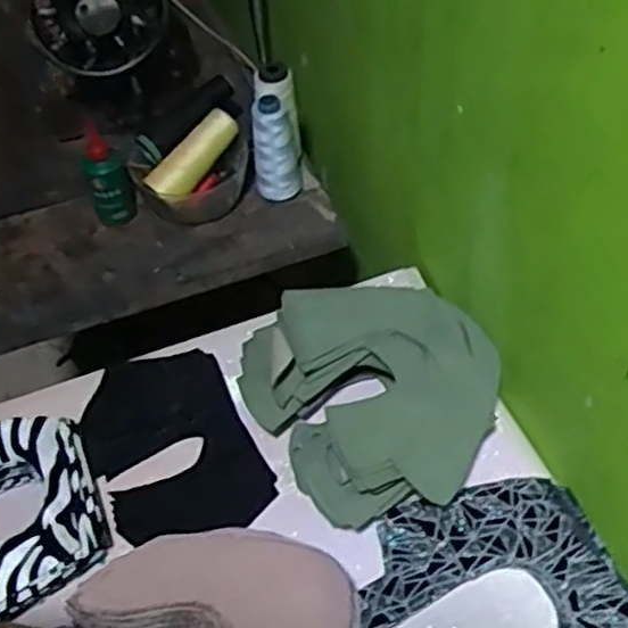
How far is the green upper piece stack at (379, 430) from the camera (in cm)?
61.8
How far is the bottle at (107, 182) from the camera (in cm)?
79.6
